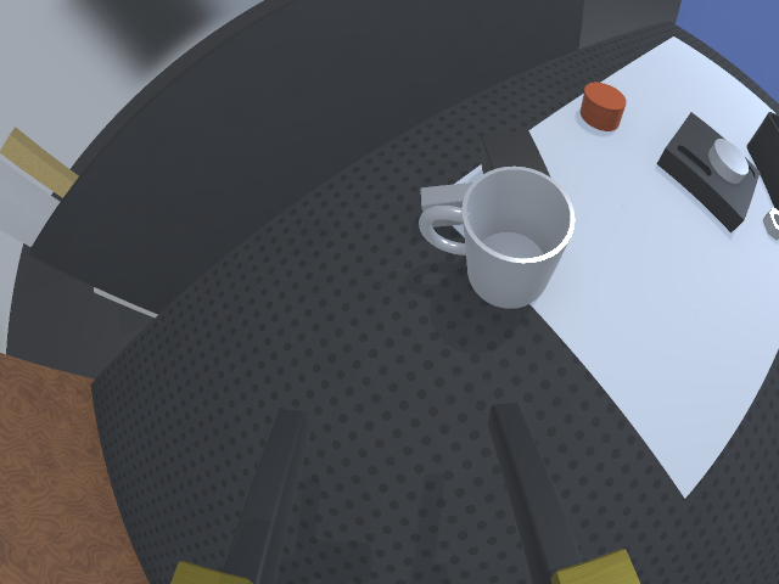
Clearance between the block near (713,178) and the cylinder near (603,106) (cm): 6.4
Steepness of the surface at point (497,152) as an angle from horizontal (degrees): 0
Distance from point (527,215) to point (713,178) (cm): 24.3
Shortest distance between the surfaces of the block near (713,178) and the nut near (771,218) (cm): 3.5
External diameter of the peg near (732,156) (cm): 5.2
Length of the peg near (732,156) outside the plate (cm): 1.7
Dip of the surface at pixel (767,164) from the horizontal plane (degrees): 90
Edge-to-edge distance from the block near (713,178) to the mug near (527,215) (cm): 19.5
